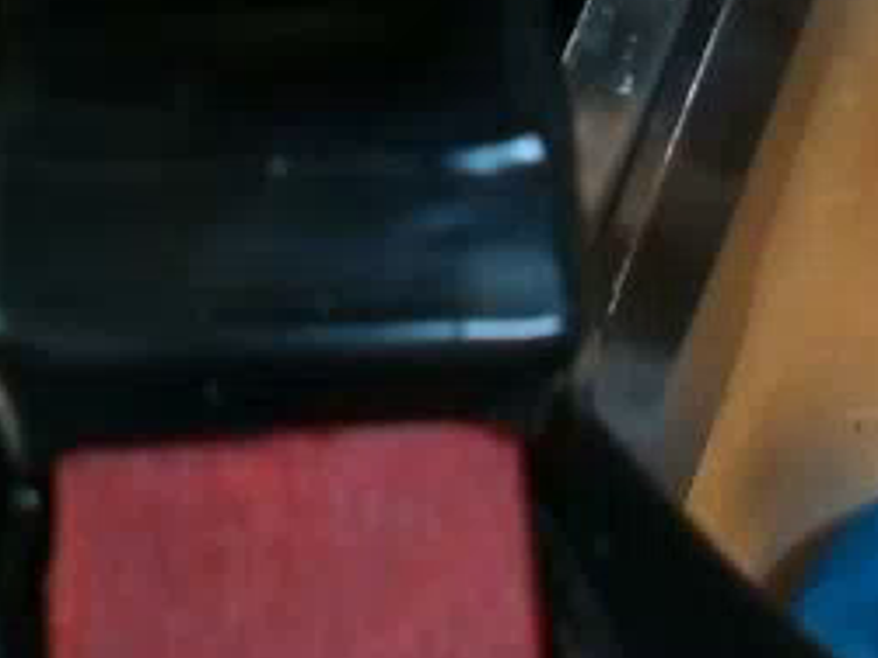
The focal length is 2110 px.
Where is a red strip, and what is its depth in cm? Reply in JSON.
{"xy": [295, 614], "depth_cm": 8.4}
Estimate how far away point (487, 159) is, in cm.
8.7
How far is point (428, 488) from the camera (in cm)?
8.6
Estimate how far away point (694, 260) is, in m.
0.25
